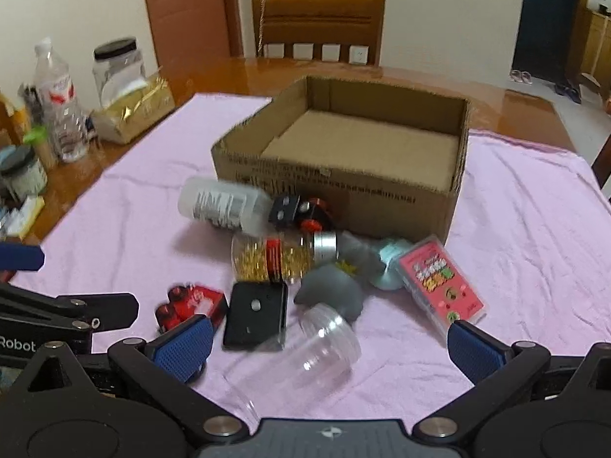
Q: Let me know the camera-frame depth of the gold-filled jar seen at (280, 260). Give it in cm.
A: around 30.6 centimetres
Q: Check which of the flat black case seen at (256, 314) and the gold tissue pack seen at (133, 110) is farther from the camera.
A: the gold tissue pack
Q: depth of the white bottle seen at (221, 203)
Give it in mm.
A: around 327 millimetres
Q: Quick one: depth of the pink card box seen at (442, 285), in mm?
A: around 300 millimetres
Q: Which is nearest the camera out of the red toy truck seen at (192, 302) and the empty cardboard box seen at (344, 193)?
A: the red toy truck
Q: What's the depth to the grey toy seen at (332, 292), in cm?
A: around 28.0 centimetres
